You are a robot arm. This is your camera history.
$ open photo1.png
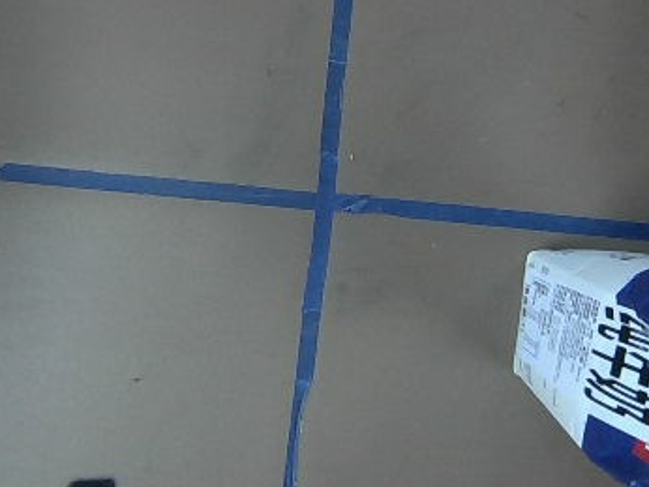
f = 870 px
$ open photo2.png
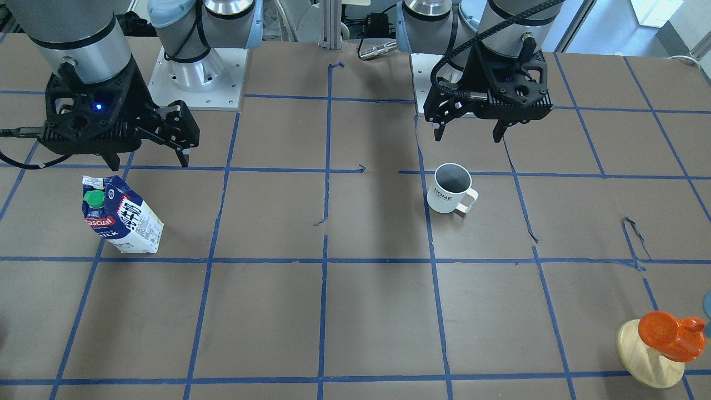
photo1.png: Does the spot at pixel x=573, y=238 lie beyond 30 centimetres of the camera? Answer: Yes
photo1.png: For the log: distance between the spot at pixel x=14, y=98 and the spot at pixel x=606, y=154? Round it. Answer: 32 centimetres
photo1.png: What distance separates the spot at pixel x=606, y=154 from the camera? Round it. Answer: 48 centimetres
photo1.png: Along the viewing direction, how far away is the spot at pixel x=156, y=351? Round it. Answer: 49 centimetres
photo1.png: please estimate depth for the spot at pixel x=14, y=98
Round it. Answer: 46 centimetres
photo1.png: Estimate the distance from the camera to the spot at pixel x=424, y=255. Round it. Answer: 48 centimetres
